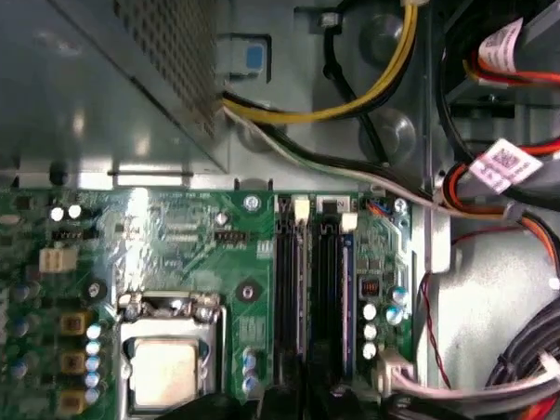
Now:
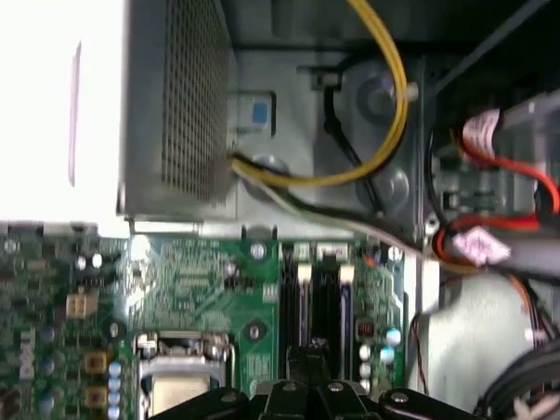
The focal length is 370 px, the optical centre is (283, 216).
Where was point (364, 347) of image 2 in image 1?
[368, 307]
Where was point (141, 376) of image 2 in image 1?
[123, 340]
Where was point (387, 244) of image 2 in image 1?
[393, 195]
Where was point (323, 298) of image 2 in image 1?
[323, 254]
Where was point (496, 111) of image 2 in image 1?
[518, 22]
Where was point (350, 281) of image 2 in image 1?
[353, 230]
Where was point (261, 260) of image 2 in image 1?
[255, 213]
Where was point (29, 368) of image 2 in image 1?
[1, 332]
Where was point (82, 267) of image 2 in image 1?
[57, 217]
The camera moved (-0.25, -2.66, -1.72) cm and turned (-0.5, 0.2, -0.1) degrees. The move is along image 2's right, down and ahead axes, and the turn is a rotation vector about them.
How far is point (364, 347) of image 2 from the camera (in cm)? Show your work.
In image 1: (368, 307)
Lens distortion: small
Corrected for the turn = (368, 307) rotated by (0.5, -0.2, 0.1) degrees = (366, 304)
Shift in y = 304 - 347 = -43 px
Pixels from centre = 304 - 216 = 88 px
Depth = (focal length * move down - pixels from centre * move ahead) / shift = (370 * (-2.66) - 88 * (-1.72)) / (-43) = (-984.2 - (-151.36)) / (-43) = -832.84 / (-43) = 19.4 cm
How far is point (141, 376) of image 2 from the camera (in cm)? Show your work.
In image 1: (123, 340)
Lens distortion: small
Corrected for the turn = (123, 340) rotated by (0.5, -0.2, 0.1) degrees = (122, 336)
Shift in y = 336 - 376 = -40 px
Pixels from centre = 336 - 216 = 120 px
Depth = (focal length * move down - pixels from centre * move ahead) / shift = (370 * (-2.66) - 120 * (-1.72)) / (-40) = (-984.2 - (-206.4)) / (-40) = -777.8 / (-40) = 19.4 cm
